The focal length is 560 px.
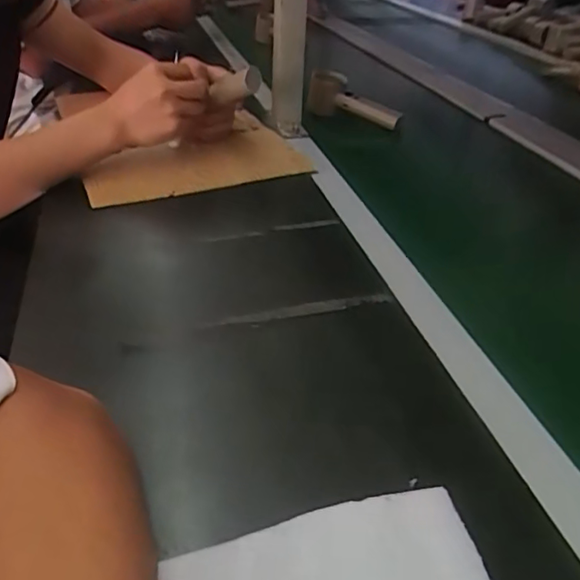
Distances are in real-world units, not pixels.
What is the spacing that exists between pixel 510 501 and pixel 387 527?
0.081m

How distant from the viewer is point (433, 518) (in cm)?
29.9

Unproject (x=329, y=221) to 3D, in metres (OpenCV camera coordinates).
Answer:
(0.041, -0.071, 0.588)

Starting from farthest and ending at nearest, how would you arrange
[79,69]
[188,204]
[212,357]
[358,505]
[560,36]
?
[560,36], [79,69], [188,204], [212,357], [358,505]

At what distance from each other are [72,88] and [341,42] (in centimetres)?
82.7

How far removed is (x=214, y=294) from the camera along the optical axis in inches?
20.87

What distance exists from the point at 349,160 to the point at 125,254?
51.5 cm

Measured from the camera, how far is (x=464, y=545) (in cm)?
28.5

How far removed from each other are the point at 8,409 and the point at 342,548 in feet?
0.575

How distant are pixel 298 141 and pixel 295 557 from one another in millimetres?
614

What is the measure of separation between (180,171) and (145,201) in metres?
0.071

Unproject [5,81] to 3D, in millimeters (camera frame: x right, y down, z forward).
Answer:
(-418, -305, 827)

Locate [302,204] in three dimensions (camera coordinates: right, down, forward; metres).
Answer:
(0.014, -0.094, 0.620)

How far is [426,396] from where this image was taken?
1.275 ft

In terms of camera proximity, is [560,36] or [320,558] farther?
[560,36]

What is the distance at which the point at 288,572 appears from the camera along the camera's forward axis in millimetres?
280

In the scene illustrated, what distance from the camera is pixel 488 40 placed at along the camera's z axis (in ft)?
5.363

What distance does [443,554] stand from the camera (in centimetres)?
28.3

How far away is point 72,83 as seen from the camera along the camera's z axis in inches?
37.26

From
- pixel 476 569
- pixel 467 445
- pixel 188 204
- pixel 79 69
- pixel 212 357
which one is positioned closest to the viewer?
pixel 476 569

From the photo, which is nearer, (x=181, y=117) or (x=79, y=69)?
(x=181, y=117)

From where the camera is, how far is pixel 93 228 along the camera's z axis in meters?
0.583

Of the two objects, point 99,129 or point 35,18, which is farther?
point 35,18
